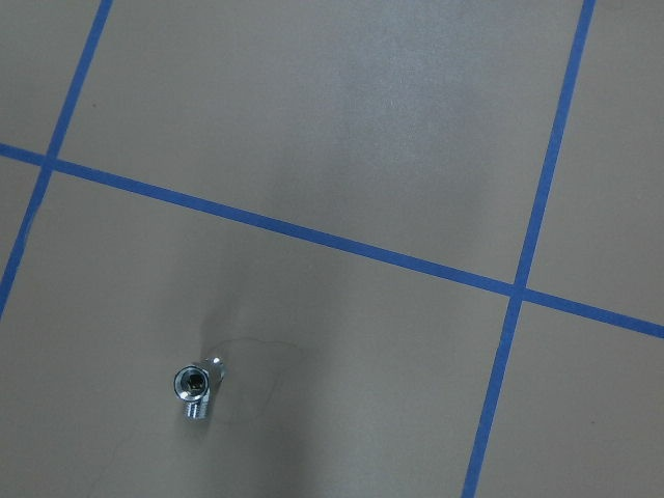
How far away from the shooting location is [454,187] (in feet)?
1.310

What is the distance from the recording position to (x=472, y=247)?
1.293 ft

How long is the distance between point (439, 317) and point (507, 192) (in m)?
0.119

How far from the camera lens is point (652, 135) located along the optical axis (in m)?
0.404

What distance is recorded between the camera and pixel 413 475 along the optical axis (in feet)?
1.235

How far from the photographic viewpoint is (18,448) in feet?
1.238

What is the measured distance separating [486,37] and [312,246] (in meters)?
0.234

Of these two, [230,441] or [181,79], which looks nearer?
[230,441]

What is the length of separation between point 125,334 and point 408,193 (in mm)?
258

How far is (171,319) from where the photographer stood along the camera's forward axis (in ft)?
1.273

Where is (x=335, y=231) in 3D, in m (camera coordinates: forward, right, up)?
(0.395, 0.003, 0.013)

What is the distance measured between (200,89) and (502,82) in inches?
10.13

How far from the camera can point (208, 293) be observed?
15.36 inches

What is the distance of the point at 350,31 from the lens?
412 mm

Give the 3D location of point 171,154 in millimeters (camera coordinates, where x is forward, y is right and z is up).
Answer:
(402, -135, 78)

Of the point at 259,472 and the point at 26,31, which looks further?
the point at 26,31

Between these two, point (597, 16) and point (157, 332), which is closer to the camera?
point (157, 332)

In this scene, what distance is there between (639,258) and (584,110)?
0.434 ft

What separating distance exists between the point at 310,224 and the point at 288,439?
17.3 centimetres

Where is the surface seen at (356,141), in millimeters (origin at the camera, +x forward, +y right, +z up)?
(403, 20, 89)

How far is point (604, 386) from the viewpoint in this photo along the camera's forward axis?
0.383 meters
